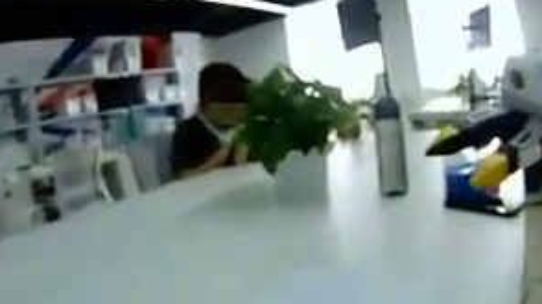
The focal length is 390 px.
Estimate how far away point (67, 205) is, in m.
2.947
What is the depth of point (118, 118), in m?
4.356
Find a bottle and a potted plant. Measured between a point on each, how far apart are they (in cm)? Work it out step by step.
Bottle: at (389, 120), depth ≈ 86.3 cm
Potted plant: at (295, 113), depth ≈ 91.7 cm
Difference in the image plane ≈ 22.0 cm
Depth difference = 91.7 - 86.3 = 5.4 cm
Straight-line distance = sqrt(difference in the image plane^2 + depth difference^2) = sqrt(22.0^2 + 5.4^2) = 22.7 cm
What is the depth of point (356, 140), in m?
1.933
